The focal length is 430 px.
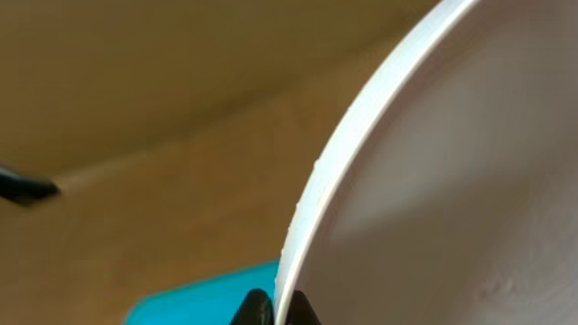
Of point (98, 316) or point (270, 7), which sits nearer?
point (270, 7)

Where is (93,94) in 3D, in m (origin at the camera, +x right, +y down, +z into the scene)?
(-0.271, -0.094, 0.589)

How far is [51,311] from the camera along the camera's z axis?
0.64 metres

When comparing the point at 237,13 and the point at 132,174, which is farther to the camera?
the point at 132,174

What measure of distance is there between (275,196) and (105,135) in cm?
33.9

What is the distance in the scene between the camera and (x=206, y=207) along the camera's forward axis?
545 mm

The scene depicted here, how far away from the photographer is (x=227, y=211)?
0.52m

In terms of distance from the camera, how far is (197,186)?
576mm

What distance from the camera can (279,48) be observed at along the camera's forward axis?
521mm

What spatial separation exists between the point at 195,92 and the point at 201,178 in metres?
0.12

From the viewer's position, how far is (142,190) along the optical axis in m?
0.65

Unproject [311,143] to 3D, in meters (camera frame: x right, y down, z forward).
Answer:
(0.025, -0.021, 0.495)

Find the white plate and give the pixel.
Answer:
[512,186]

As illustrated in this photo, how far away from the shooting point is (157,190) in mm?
623

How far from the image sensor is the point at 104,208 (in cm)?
68.3

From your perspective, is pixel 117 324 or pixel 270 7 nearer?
pixel 270 7

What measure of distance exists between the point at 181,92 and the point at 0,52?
0.732 ft

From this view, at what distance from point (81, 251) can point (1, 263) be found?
0.883ft
